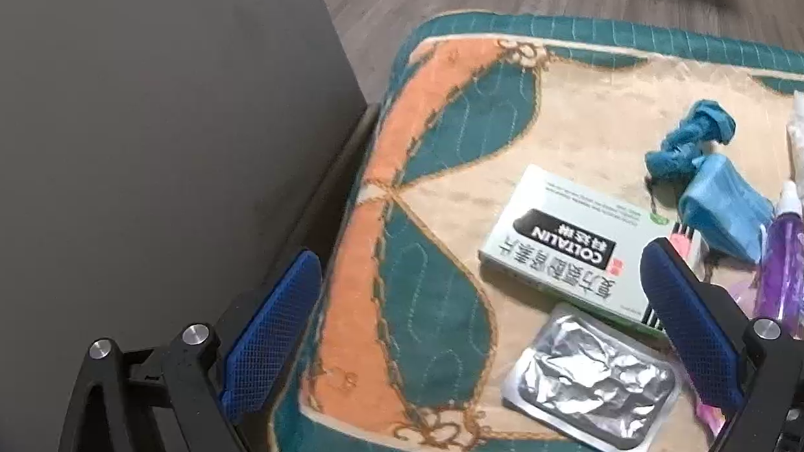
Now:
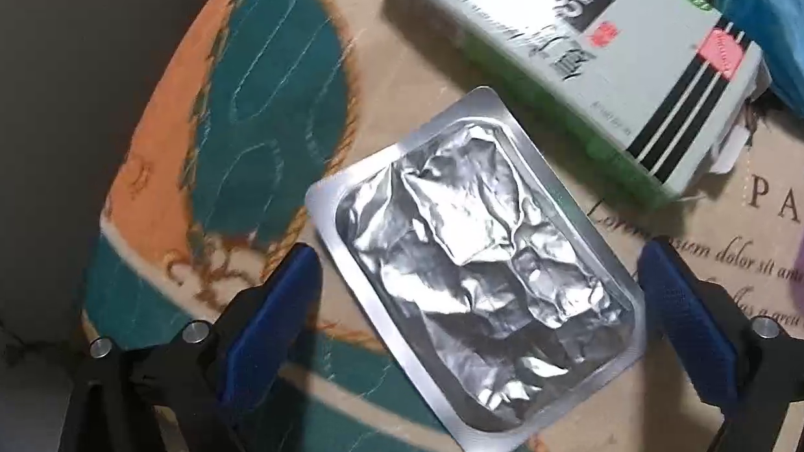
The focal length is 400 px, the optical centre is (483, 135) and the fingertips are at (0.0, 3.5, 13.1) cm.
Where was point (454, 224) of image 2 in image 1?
[578, 371]
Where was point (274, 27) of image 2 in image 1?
[419, 276]
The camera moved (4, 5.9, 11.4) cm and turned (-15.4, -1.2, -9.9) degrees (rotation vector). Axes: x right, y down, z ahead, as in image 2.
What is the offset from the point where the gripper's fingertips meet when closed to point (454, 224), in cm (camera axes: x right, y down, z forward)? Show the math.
In image 1: (578, 371)
Lens distortion: too large to triangulate
Estimated depth ≈ 10.7 cm
Right of the camera = (x - centre x) × depth / focal length = (454 - 483) × 10.7 / 400 = -0.8 cm
Down from the camera = (y - centre y) × depth / focal length = (224 - 135) × 10.7 / 400 = 2.4 cm
From the fingertips = (right, down, depth) - fingertips = (-0.8, 2.4, 10.7) - (0.0, 3.5, 13.1) = (-0.8, -1.1, -2.4) cm
Between the fingers? maybe
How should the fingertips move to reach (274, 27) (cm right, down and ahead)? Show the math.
In image 1: (419, 276)
Lens distortion: too large to triangulate
Estimated depth ≈ 14.1 cm
Right of the camera ≈ -8.4 cm
Down from the camera ≈ -4.3 cm
From the fingertips = (right, down, depth) - fingertips = (-8.4, -4.3, 14.1) - (0.0, 3.5, 13.1) = (-8.4, -7.8, 1.0) cm
Between the fingers? no
